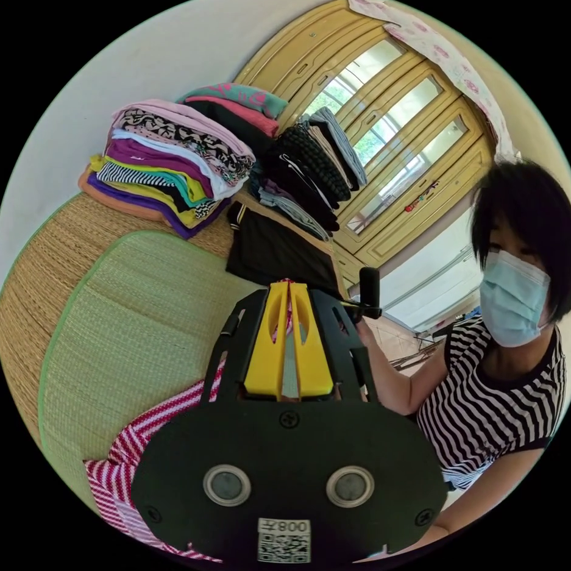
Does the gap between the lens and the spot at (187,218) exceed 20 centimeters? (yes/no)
yes
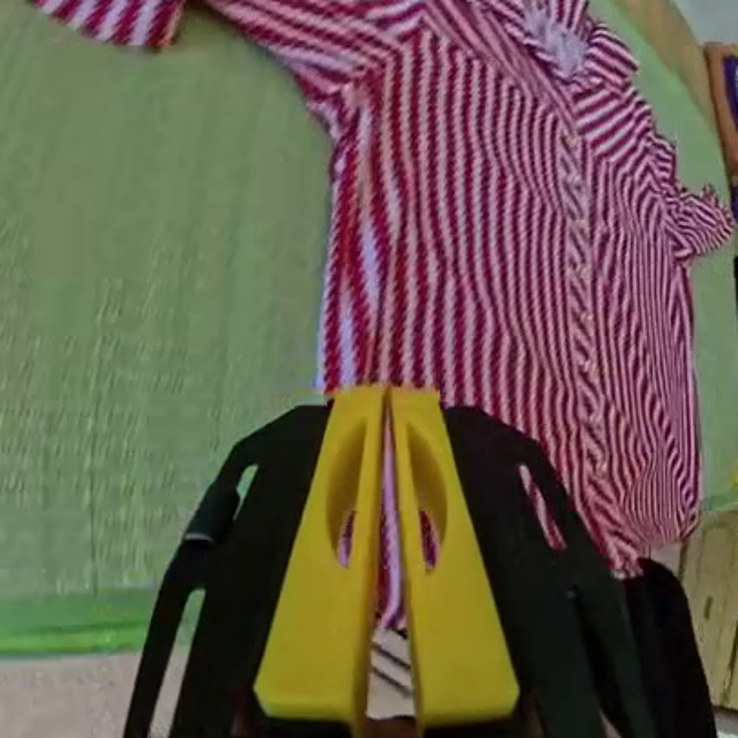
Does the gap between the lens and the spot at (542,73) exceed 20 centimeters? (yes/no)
yes
